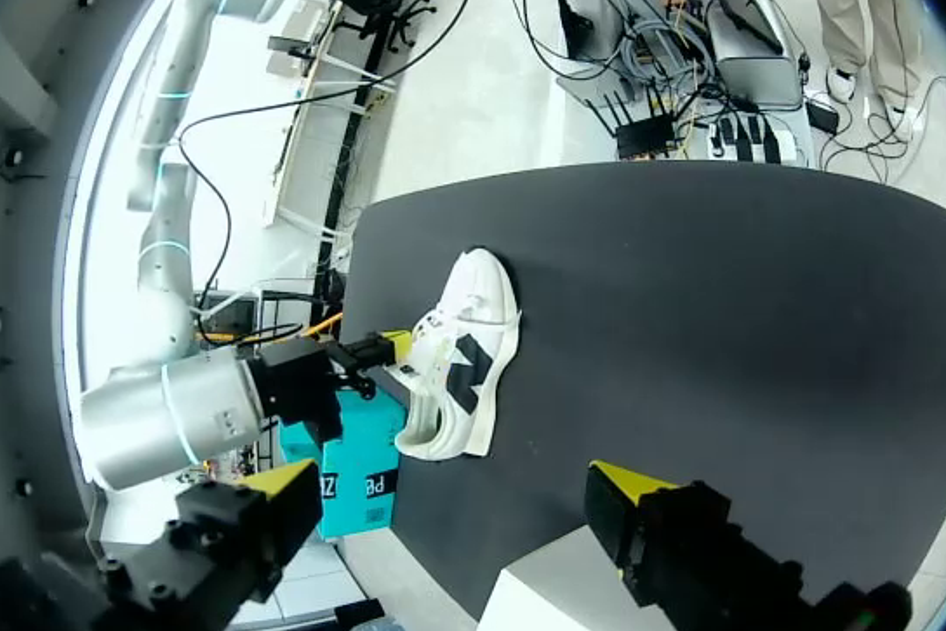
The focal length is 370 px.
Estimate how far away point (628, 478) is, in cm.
8.9
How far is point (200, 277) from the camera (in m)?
2.585
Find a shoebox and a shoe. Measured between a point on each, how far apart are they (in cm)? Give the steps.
Shoebox: pixel (545, 626), depth ≈ 22.3 cm
Shoe: pixel (458, 365), depth ≈ 45.3 cm
Gap in the image plane ≈ 21.3 cm
Depth gap = 45.3 - 22.3 = 23.0 cm
Distance = √(gap in the image plane² + depth gap²) = √(21.3² + 23.0²) = 31.3 cm
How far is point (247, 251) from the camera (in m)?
2.815
